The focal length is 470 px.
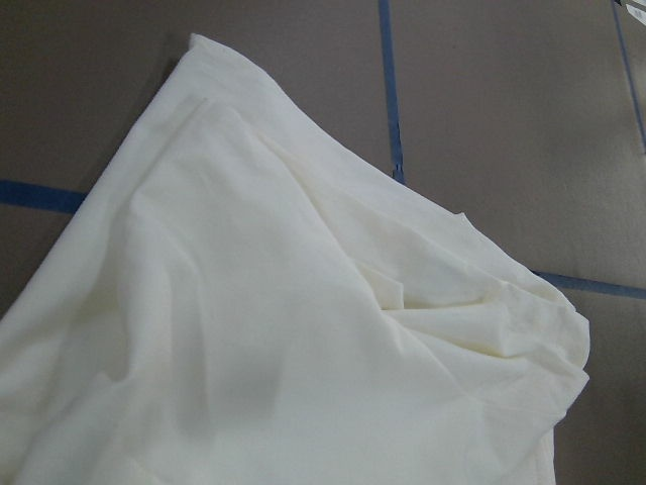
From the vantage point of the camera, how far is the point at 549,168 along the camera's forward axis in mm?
403

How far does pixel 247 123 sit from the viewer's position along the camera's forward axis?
23.8cm

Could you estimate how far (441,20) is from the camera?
0.372 meters

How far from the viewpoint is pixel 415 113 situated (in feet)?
1.063

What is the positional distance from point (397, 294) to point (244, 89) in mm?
139

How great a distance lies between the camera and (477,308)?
11.48 inches

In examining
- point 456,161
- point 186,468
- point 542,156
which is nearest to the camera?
point 186,468

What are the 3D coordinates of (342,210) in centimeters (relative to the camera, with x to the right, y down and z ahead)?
(1.1, -1.9, 25.9)

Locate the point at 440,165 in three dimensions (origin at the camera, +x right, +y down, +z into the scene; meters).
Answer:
(0.081, -0.055, 0.324)

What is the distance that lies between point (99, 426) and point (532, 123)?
1.292 feet

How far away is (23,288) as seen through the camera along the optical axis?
17.3cm

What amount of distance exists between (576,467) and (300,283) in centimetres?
24.4

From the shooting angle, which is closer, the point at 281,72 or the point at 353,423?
the point at 353,423

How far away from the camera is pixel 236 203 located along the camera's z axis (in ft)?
0.725

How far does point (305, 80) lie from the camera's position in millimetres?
277

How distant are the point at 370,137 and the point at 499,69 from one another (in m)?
0.183

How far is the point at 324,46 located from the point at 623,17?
20.55 inches

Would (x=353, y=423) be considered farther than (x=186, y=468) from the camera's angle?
Yes

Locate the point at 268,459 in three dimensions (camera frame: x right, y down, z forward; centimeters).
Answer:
(-2.4, 9.3, 20.3)

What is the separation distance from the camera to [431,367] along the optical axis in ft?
0.836

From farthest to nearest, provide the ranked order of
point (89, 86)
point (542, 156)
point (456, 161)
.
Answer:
point (542, 156) > point (456, 161) > point (89, 86)

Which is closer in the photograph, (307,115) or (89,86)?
(89,86)

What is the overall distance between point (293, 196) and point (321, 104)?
0.236ft
